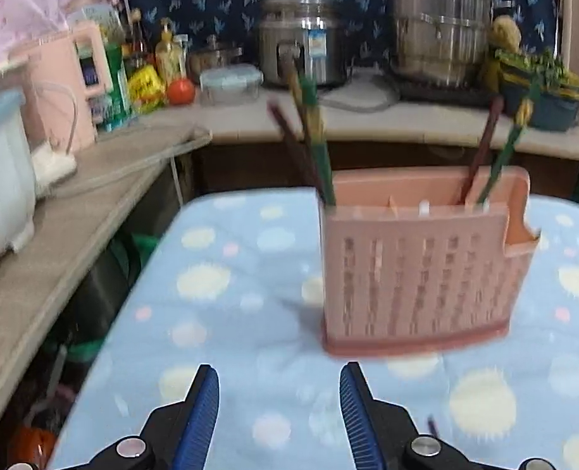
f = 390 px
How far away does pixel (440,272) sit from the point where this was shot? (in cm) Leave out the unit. 27.7
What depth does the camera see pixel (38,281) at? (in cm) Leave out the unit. 34.2
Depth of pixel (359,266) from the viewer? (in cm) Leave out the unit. 27.7
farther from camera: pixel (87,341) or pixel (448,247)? pixel (87,341)
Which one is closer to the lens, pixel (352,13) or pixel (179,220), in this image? pixel (179,220)
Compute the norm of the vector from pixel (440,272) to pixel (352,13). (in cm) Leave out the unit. 111.4
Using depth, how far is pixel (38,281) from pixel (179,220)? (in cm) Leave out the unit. 24.5
